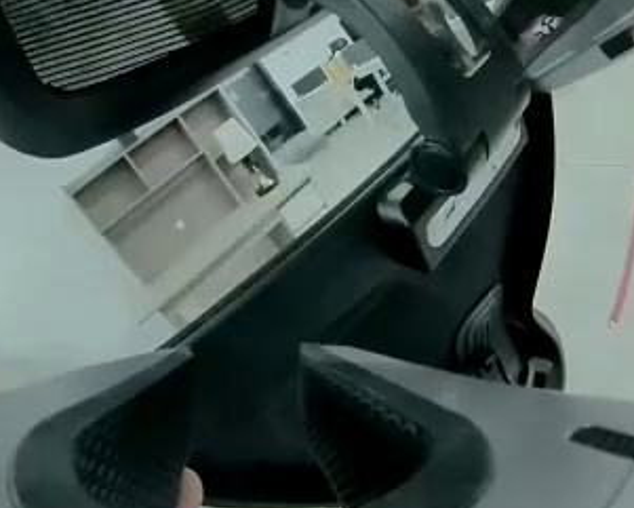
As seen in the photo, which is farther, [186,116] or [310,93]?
[310,93]

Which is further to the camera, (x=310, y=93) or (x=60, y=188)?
(x=310, y=93)

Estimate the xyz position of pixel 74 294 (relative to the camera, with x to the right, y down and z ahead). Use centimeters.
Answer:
(-108.7, 22.5, 120.7)

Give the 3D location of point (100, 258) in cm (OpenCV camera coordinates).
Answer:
(-97.0, 4.9, 123.7)

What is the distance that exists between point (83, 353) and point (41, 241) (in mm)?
572

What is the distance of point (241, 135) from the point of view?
1329 millimetres

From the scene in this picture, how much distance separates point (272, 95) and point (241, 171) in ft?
11.743

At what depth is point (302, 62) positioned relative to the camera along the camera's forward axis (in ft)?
14.290

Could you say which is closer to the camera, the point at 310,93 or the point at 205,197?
the point at 205,197

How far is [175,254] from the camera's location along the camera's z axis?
147.4 cm

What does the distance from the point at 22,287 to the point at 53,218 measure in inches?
14.45

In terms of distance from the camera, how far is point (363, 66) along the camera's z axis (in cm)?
322.0

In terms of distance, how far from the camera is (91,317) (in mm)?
1259

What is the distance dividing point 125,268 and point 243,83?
3891mm

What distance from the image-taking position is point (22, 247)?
42.16 inches

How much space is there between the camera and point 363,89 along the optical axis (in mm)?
3888

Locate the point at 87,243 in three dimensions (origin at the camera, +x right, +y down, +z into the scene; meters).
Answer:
(-1.018, -0.016, 1.198)

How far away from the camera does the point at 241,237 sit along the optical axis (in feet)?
3.989

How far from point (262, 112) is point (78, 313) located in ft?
13.328

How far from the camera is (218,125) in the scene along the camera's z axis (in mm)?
1442

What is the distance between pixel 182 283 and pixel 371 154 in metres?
2.506
